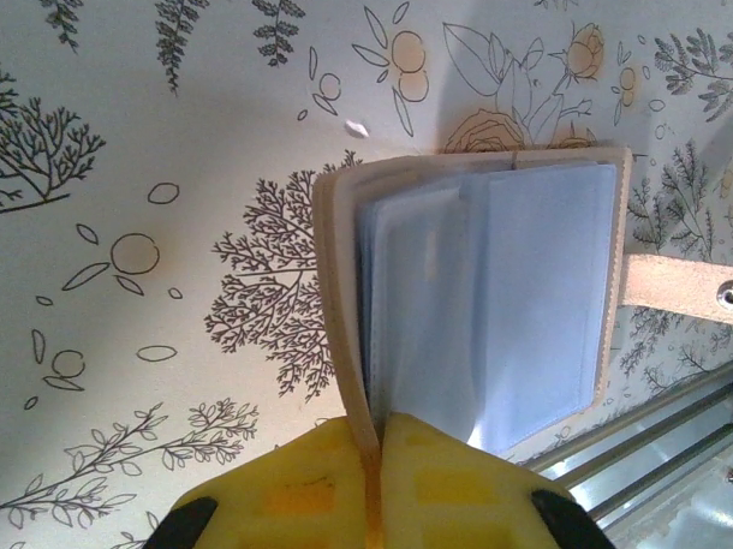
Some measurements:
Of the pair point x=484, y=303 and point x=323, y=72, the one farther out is point x=484, y=303.
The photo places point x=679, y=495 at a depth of 27.3 cm.
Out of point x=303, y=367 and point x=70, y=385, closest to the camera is point x=70, y=385.
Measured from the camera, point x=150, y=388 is 10.4 cm away.
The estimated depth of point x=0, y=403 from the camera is 9.0 cm.
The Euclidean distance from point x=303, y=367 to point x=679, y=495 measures 27.1 cm.
